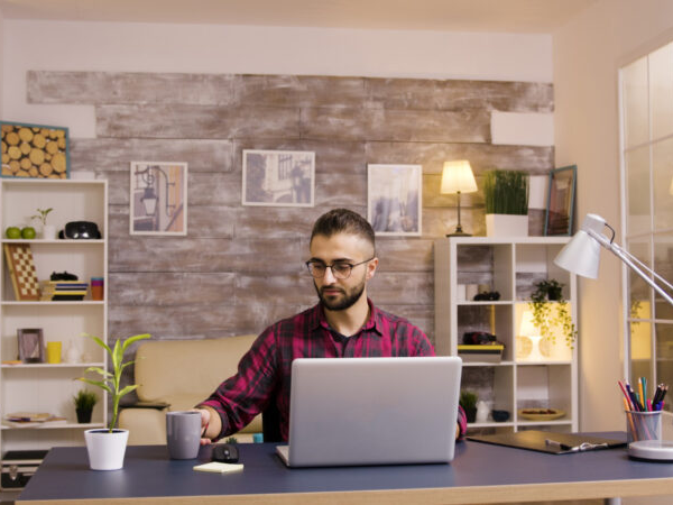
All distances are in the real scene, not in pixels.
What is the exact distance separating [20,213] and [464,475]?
412cm

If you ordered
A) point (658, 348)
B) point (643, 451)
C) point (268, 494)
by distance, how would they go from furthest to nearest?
point (658, 348)
point (643, 451)
point (268, 494)

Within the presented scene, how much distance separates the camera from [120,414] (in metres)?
4.50

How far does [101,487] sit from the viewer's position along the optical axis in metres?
1.84

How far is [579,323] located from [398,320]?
309 cm

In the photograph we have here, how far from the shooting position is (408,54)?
5.73 metres

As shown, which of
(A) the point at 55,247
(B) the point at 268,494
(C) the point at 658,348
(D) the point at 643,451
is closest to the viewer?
(B) the point at 268,494

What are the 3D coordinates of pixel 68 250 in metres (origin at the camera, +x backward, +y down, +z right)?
(-5.36, -0.01, -1.66)

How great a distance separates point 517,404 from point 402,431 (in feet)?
12.8

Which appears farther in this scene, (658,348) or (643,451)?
(658,348)

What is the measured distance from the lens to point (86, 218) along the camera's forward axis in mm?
5366

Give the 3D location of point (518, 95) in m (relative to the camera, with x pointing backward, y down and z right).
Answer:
(-5.81, -1.06, 1.23)

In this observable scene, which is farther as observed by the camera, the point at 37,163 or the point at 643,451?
the point at 37,163

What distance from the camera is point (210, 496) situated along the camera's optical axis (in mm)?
1759

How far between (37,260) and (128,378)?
924mm

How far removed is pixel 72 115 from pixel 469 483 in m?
4.27

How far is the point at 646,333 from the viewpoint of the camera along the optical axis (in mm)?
4680

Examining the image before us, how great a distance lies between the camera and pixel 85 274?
17.6ft

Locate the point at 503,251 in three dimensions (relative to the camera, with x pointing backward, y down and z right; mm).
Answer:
(-5584, -4, 1085)

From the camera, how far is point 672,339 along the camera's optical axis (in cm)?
441

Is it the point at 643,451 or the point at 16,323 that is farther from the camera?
the point at 16,323

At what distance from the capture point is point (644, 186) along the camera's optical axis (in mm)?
4703

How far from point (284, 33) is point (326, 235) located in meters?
3.42
